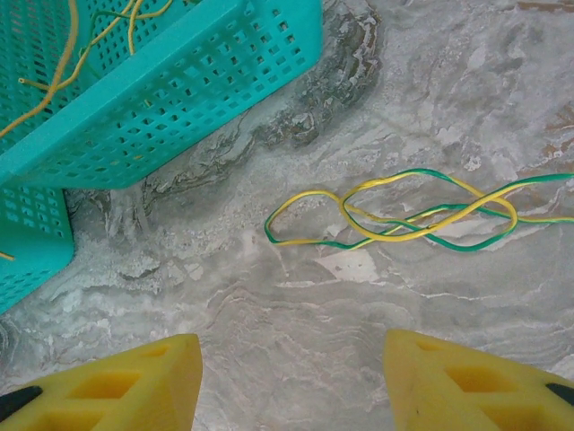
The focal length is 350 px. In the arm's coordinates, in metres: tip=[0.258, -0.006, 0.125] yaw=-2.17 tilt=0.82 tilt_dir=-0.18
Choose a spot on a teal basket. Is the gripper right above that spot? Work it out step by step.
Teal basket: at (210, 57)
Spot straight below the gripper: (374, 333)
Gap right in the picture ≈ -0.055 m
Gap up in the picture ≈ 0.138 m
Picture right, in the arm's axes = (cos(yaw), sin(yaw)) = (cos(-2.17), sin(-2.17)) = (-0.564, -0.826)
Picture up, in the arm's axes = (-sin(yaw), cos(yaw)) = (0.826, -0.564)
Move = gap right × picture right + gap up × picture up = -0.055 × (-0.564, -0.826) + 0.138 × (0.826, -0.564) = (0.145, -0.032) m
New position = tip + move = (0.258, -0.006) + (0.145, -0.032) = (0.403, -0.038) m
Length of the move = √(0.145² + (-0.032)²) = 0.148 m
Lined up (within 0.02 m)? 0.148 ≥ 0.02, so no
